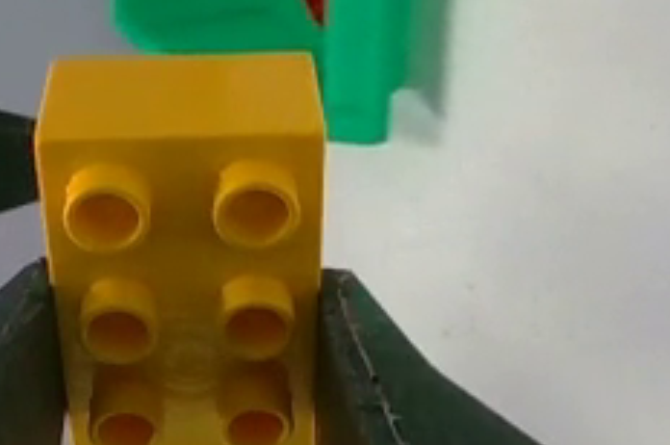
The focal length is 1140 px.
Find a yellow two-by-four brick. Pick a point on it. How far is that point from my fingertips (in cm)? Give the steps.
Where the fingertips would meet: pixel (189, 293), depth ≈ 14.9 cm
Yellow two-by-four brick: pixel (180, 166), depth ≈ 12.2 cm
Ahead = object depth - fingertip depth = 12.2 - 14.9 = -2.7 cm
Right of the fingertips ≈ 0.0 cm
Down from the fingertips ≈ -1.7 cm
Total distance = √(ahead² + right² + down²) = √((-2.7)² + 0.0² + (-1.7)²) = 3.2 cm
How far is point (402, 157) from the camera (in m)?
0.52
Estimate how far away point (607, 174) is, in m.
0.41
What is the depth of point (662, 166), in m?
0.38
